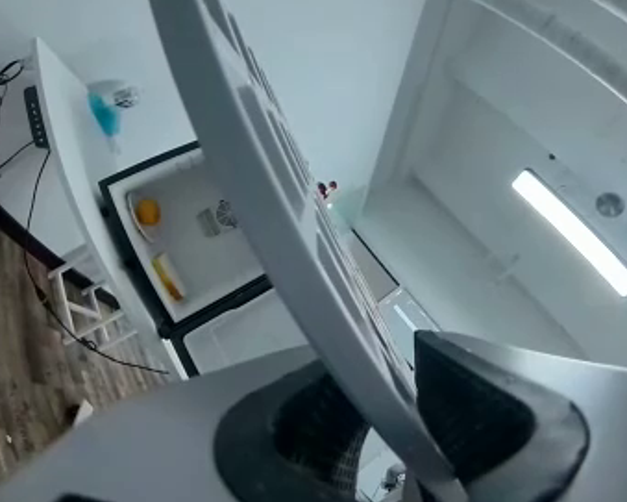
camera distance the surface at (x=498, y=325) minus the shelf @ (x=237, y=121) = 2.52 m
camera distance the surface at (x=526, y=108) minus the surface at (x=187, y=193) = 0.65 m
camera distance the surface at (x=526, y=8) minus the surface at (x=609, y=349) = -1.41 m
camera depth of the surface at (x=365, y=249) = 3.15 m
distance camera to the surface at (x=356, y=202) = 2.80 m
